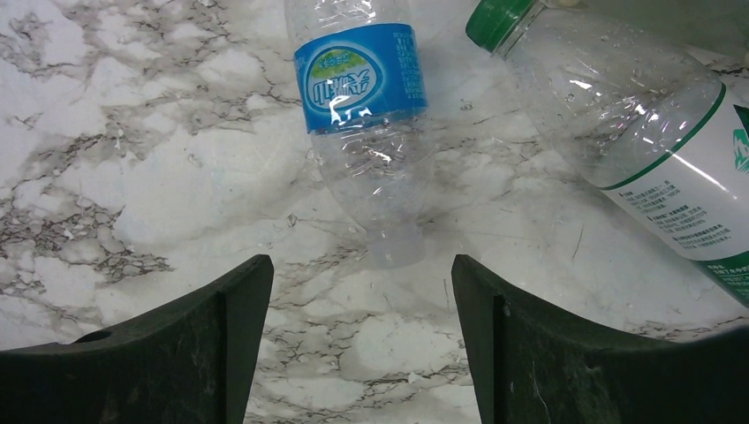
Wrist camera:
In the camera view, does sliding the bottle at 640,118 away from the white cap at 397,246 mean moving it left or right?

right

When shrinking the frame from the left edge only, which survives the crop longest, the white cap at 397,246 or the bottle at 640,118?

the bottle

